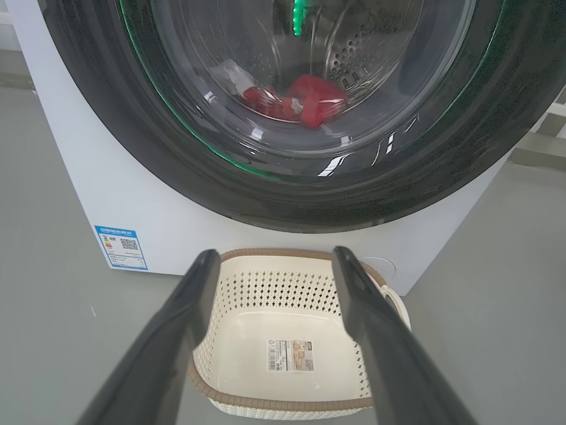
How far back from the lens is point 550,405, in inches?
19.9 inches

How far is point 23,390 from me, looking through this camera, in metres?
0.369 metres

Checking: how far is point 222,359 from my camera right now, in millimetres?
459 millimetres

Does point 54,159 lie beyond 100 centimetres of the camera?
no

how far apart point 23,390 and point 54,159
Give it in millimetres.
575 millimetres

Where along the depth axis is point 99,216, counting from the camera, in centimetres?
44.8 centimetres

